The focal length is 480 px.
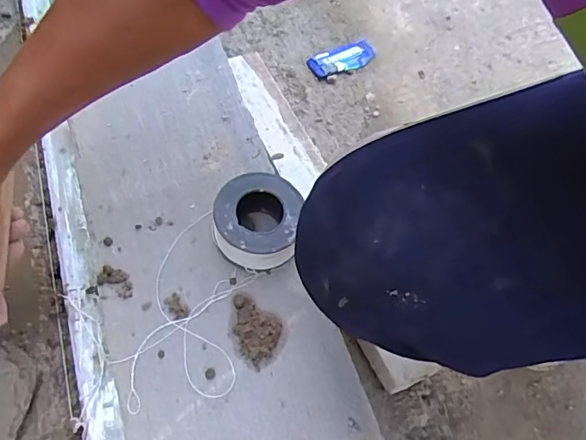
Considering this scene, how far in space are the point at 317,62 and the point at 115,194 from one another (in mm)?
381

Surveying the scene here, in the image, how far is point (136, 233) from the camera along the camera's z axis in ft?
1.497

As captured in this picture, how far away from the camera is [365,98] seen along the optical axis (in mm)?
695

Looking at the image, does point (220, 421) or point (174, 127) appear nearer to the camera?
point (220, 421)

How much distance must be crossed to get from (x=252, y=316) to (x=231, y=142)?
197mm

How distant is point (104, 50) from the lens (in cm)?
32.5

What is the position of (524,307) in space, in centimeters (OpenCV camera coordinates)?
(12.0, 4.5, 26.0)

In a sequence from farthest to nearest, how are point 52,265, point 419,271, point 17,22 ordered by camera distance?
point 17,22 > point 52,265 > point 419,271

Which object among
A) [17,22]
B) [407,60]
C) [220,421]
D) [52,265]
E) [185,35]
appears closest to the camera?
[185,35]

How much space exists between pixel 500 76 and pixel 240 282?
53.2cm

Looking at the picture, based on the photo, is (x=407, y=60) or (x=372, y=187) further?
(x=407, y=60)

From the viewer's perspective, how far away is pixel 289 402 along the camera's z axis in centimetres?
39.9

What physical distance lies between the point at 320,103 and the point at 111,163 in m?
0.319

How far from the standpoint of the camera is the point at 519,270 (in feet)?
0.842

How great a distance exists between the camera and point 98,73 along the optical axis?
0.337 m

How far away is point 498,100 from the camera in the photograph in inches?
12.14

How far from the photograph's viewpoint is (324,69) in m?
0.709

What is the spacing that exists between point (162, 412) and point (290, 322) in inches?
5.17

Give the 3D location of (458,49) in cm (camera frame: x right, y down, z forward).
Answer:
(25.4, -26.3, 76.1)

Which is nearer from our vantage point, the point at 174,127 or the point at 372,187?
the point at 372,187

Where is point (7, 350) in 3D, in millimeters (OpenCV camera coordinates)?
(-253, 116, 409)

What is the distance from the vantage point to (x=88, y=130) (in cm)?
50.1

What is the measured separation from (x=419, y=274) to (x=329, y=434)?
0.677 feet
